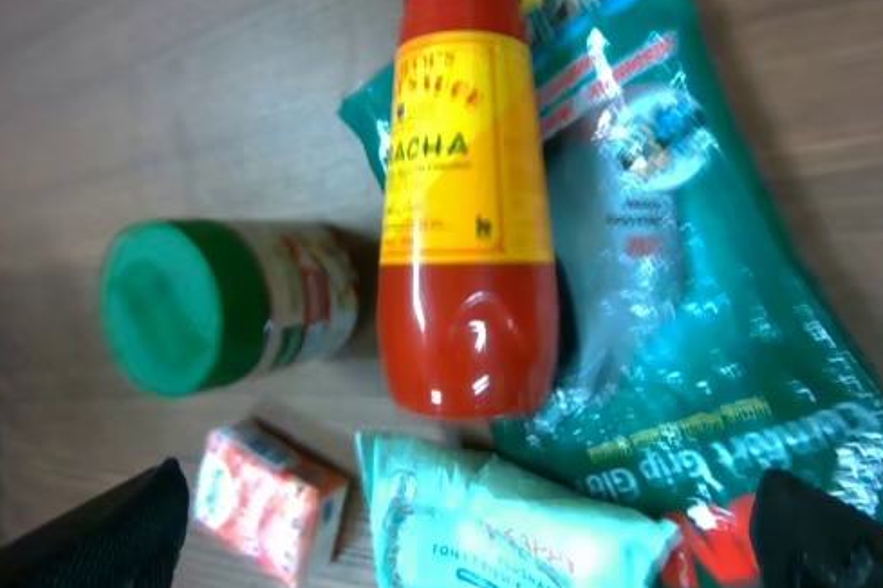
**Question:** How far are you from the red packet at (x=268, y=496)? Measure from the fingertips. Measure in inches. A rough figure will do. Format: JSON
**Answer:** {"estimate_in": 8}

